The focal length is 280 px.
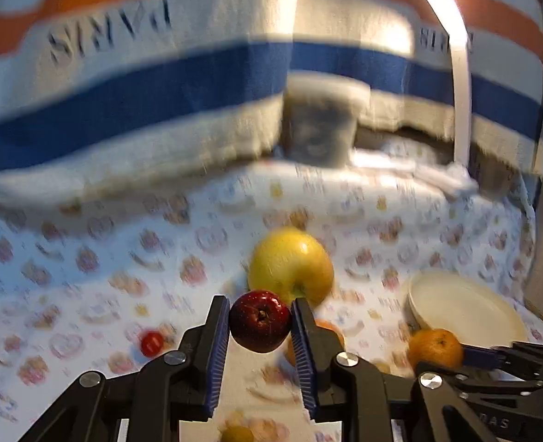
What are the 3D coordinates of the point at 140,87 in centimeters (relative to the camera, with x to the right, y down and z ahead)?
(-11.5, -12.0, 21.2)

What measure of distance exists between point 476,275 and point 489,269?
33mm

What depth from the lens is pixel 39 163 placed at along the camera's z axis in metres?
0.20

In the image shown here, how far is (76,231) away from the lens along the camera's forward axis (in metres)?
0.27

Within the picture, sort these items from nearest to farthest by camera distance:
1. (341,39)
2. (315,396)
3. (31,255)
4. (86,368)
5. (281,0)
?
(315,396) → (86,368) → (281,0) → (31,255) → (341,39)

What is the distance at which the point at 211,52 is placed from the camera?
217 mm

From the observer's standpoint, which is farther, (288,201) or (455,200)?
(455,200)

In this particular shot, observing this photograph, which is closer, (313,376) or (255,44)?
(313,376)

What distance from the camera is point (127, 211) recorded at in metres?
0.28

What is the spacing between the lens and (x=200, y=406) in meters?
0.06

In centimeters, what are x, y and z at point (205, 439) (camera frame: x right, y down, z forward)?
(-4.3, 14.9, 14.7)

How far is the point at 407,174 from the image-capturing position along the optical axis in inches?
14.90

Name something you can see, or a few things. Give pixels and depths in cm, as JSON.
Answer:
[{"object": "red apple", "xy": [259, 320], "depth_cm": 11.1}]

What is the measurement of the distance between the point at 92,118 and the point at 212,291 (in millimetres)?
224

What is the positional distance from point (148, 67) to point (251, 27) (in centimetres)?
9.9

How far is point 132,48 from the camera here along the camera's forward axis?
199mm

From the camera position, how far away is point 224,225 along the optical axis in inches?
12.21

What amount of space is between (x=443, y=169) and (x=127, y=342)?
484mm
